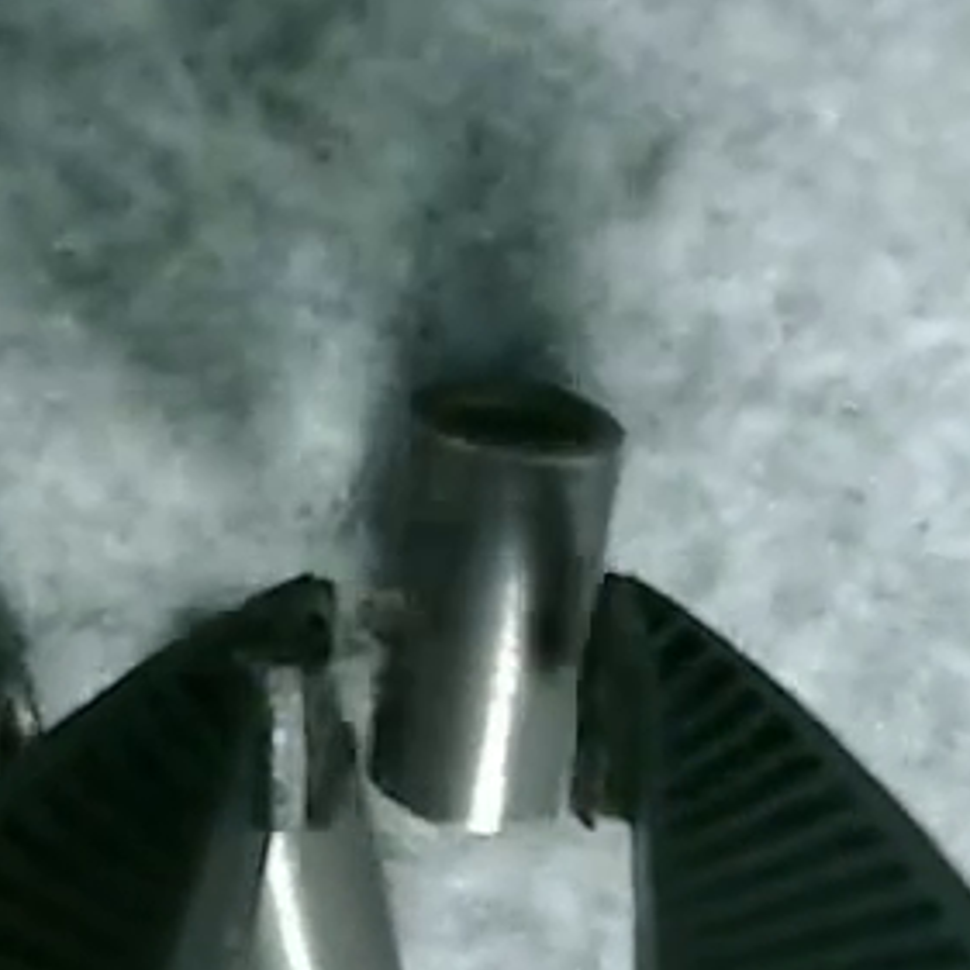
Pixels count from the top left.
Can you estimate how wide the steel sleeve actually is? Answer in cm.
1.7 centimeters
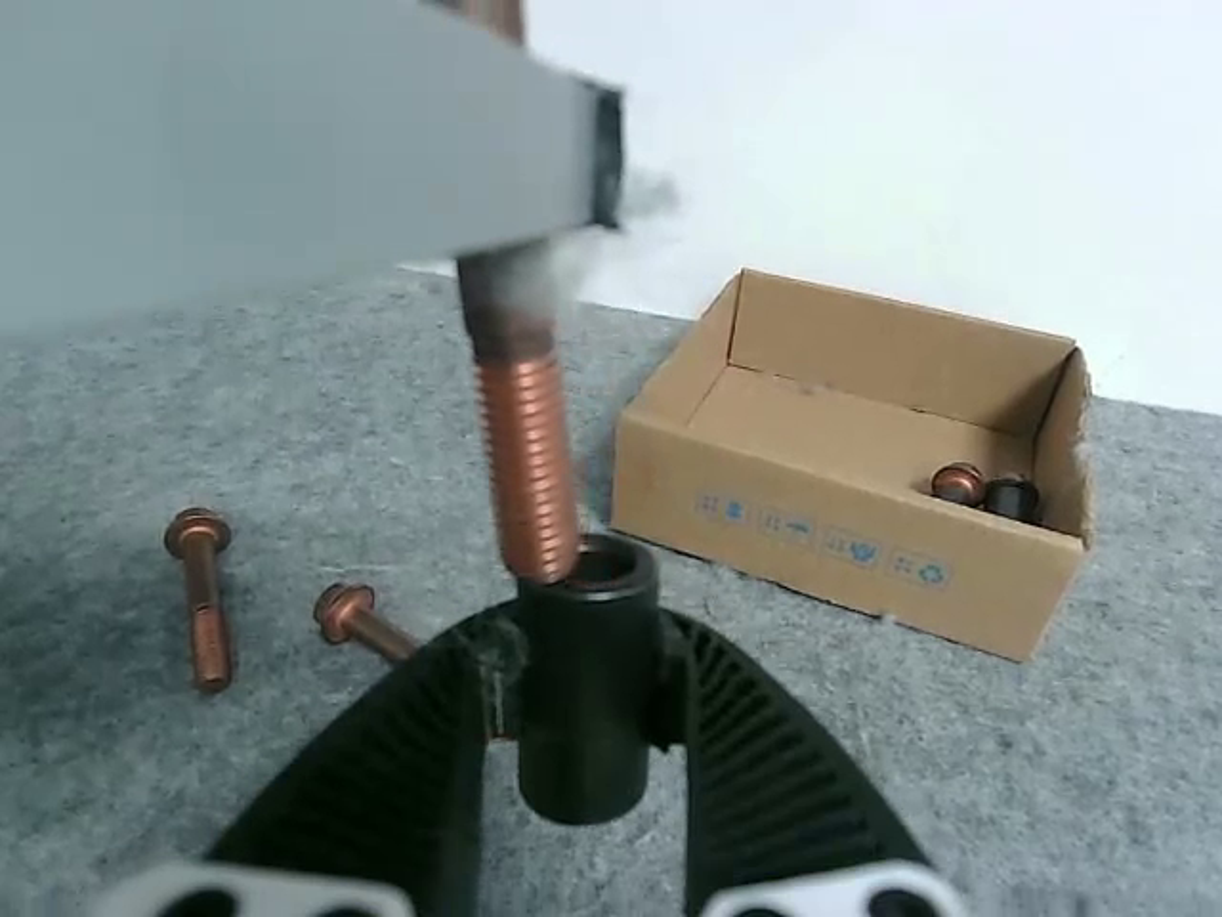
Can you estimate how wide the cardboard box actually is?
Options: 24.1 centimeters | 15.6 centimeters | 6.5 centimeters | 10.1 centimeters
15.6 centimeters
